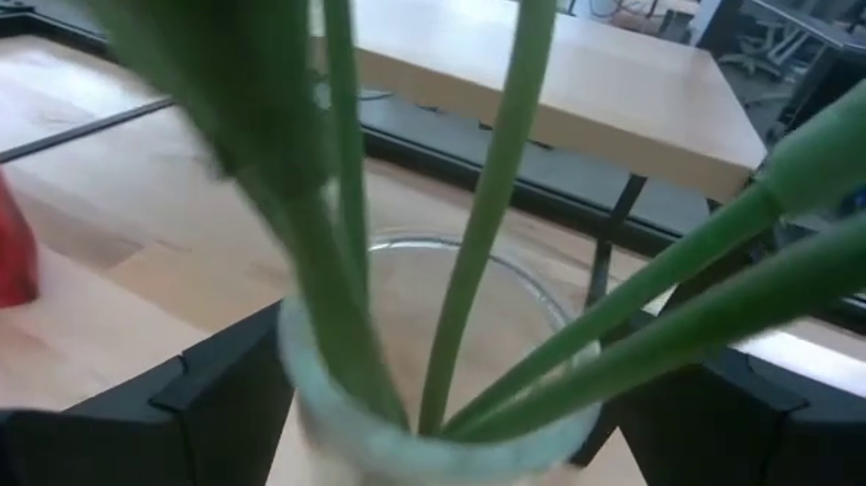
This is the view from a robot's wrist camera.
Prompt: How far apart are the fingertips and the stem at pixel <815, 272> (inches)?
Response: Close to 3 inches.

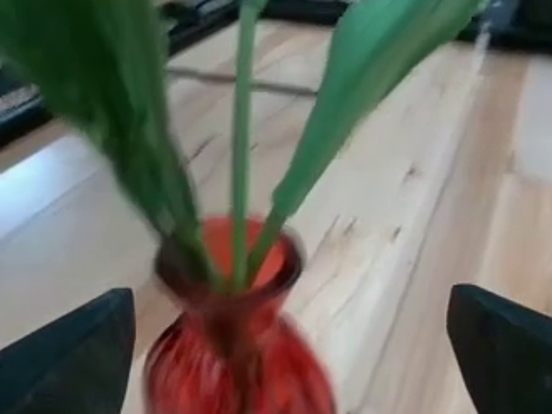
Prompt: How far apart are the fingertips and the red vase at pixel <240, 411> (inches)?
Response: Close to 2 inches.

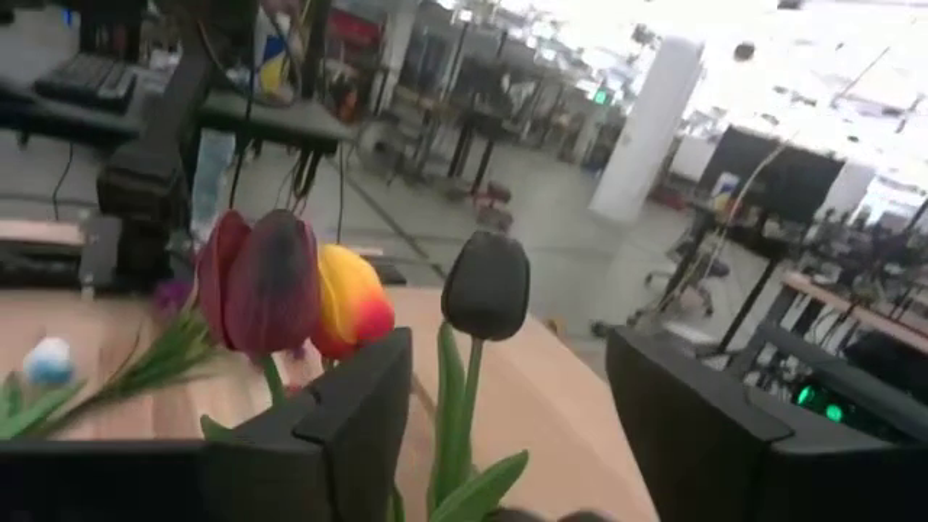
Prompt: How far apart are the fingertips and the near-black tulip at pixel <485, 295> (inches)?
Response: Close to 3 inches.

